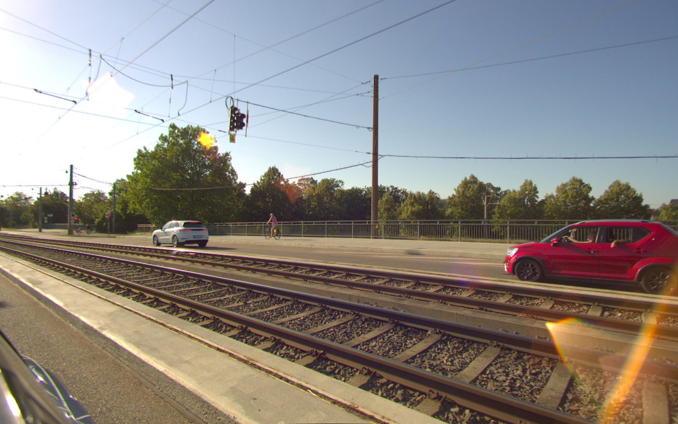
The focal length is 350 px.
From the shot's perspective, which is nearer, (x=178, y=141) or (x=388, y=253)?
(x=388, y=253)

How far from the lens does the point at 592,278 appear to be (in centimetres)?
788

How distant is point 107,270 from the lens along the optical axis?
33.9 ft

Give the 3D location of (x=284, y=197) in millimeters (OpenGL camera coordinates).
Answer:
(-8764, 2291, -62898)

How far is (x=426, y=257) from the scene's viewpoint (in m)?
15.6

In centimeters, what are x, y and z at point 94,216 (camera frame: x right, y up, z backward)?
(-4829, -99, -7113)

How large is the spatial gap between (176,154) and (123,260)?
3789 centimetres

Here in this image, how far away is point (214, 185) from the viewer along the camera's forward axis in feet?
147

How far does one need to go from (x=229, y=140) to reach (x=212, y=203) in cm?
3050

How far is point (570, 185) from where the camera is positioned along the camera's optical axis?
6436 centimetres

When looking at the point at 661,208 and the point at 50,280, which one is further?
the point at 661,208

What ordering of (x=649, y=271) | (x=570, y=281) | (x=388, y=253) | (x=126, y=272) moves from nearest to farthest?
(x=649, y=271), (x=570, y=281), (x=126, y=272), (x=388, y=253)

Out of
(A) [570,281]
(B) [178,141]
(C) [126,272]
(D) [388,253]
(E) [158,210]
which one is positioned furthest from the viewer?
(B) [178,141]

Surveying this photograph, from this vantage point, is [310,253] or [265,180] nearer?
[310,253]

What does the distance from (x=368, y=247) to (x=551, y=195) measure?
63.0 metres

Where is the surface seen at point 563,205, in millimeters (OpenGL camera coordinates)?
(41339, 957, -63434)

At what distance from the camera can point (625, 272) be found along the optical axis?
7.47 m

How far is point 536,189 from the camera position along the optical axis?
210ft

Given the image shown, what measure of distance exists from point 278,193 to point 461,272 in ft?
180

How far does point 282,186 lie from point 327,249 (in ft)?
151

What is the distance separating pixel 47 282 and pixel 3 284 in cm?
210

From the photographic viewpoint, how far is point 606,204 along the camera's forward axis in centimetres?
6466

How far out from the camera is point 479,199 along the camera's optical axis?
64655 mm
